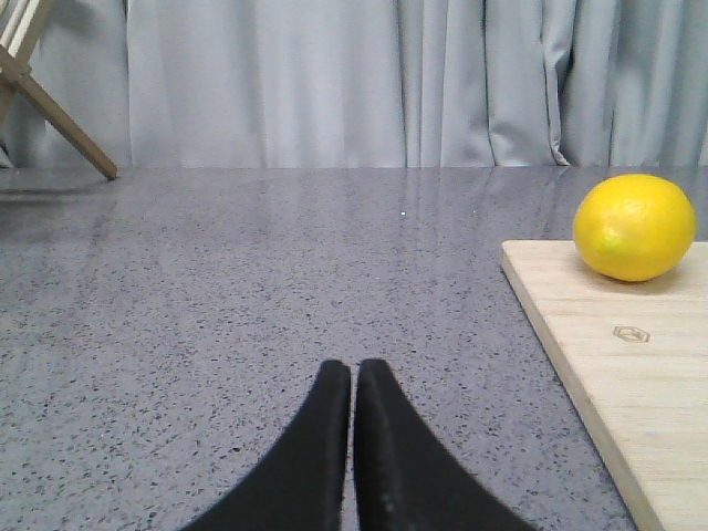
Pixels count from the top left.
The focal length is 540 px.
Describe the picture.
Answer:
A speckled grey surface holds a pale wooden board with a round yellow object at right, with a grey curtain behind, part of a wooden structure at upper left, and dark gripper fingers at the bottom.
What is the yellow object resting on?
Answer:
The yellow object is resting on a light wooden board.
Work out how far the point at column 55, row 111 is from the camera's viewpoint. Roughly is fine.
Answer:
555 millimetres
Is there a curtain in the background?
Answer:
Yes, a light grey one.
